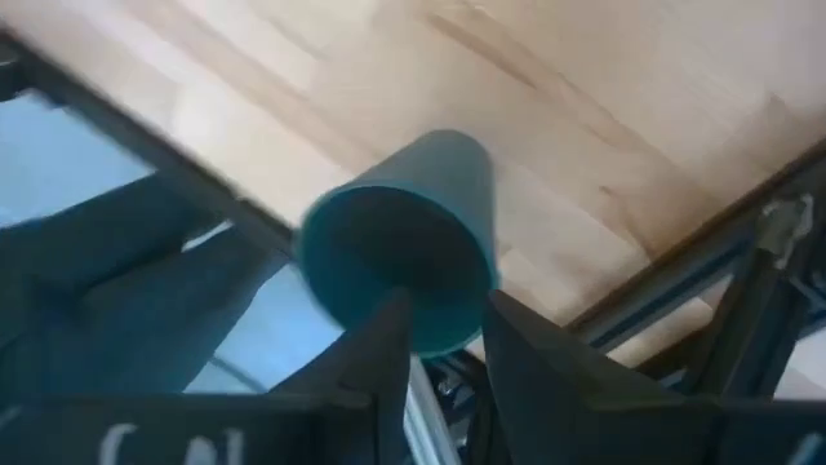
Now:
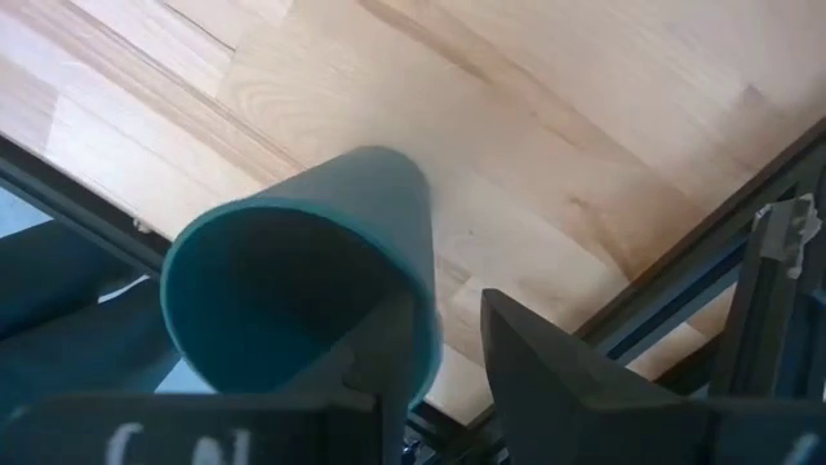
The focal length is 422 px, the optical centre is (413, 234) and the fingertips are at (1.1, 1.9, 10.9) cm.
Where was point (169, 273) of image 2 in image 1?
[305, 243]
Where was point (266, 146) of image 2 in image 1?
[345, 133]
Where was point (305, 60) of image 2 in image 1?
[380, 65]
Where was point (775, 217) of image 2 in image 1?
[778, 215]
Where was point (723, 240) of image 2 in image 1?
[732, 233]
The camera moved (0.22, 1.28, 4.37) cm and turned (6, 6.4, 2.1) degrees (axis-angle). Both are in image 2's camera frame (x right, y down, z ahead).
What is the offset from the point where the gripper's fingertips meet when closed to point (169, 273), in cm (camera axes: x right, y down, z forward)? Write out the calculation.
Match in image 1: (305, 243)
Lens distortion: small
Without the rotation = (305, 243) rotated by (-6, -6.4, -2.1) degrees = (253, 294)
Parallax in x = 253 − 169 = 84 px
Pixels from centre = 253 − 413 = -160 px
Depth = (focal length × move right − pixels from centre × move ahead) / parallax = (422 × 0.22 − (-160) × 4.37) / 84 = (92.84 − (-699.2)) / 84 = 792.04 / 84 = 9.4 cm
Right of the camera = (x − centre x) × depth / focal length = (169 − 413) × 9.4 / 422 = -5.4 cm
Down from the camera = (y − centre y) × depth / focal length = (273 − 234) × 9.4 / 422 = 0.9 cm
Offset = (right, down, depth) − fingertips = (-5.4, 0.9, 9.4) − (1.1, 1.9, 10.9) = (-6.5, -1.0, -1.5) cm
Between the fingers? no
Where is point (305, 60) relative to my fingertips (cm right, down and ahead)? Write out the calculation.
Match in image 1: (380, 65)
Lens distortion: small
Without the rotation = (380, 65) rotated by (-6, -6.4, -2.1) degrees = (329, 114)
Parallax in y = 114 − 60 = 54 px
Pixels from centre = 114 − 234 = -120 px
Depth = (focal length × move down − pixels from centre × move ahead) / parallax = (422 × 1.28 − (-120) × 4.37) / 54 = (540.16 − (-524.4)) / 54 = 1064.56 / 54 = 19.7 cm
Right of the camera = (x − centre x) × depth / focal length = (305 − 413) × 19.7 / 422 = -5.0 cm
Down from the camera = (y − centre y) × depth / focal length = (60 − 234) × 19.7 / 422 = -8.1 cm
Offset = (right, down, depth) − fingertips = (-5.0, -8.1, 19.7) − (1.1, 1.9, 10.9) = (-6.1, -10.0, 8.8) cm
Between the fingers? no
